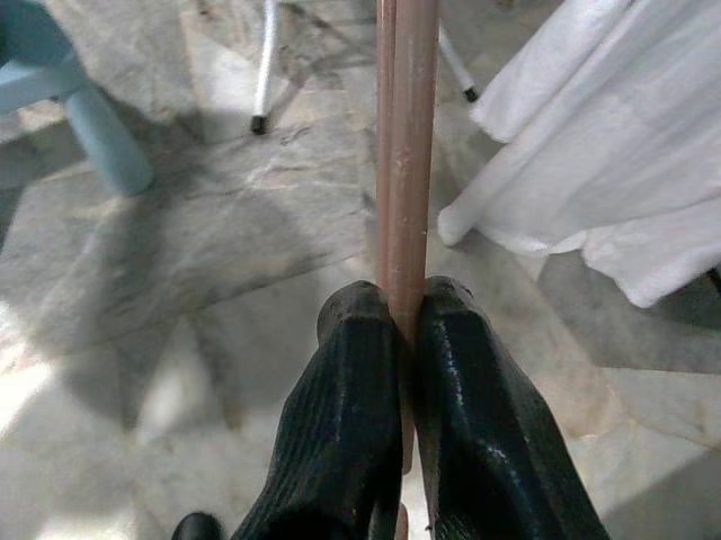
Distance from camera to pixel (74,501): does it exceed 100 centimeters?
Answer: nope
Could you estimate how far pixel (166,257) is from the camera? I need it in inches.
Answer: 31 inches, roughly.
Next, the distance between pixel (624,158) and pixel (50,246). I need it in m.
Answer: About 0.91 meters apart.
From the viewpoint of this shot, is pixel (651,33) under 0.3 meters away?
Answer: nope
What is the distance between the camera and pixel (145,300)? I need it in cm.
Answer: 74 centimeters from the camera.
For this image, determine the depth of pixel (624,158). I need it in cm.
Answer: 66 centimeters.
